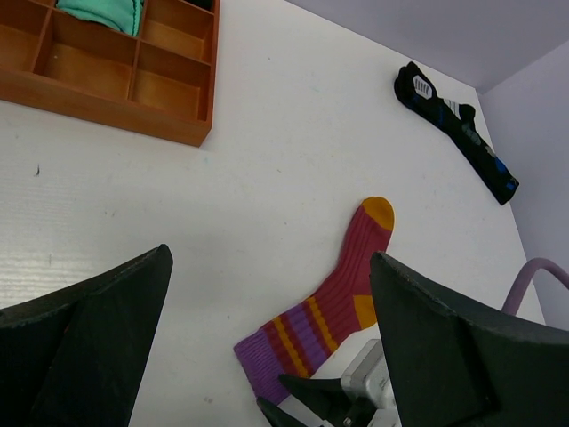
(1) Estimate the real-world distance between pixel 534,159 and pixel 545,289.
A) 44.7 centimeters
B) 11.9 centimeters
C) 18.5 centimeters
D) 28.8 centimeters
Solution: D)
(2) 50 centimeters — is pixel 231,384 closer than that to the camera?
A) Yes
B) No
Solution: A)
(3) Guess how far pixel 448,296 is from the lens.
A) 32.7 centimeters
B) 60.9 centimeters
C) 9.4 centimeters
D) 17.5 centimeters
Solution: C)
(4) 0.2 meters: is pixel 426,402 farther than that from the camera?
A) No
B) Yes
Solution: A)
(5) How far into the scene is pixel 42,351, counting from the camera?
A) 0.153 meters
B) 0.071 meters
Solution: B)
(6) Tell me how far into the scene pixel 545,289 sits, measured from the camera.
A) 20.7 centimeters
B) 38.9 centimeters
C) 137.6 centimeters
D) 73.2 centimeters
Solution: D)
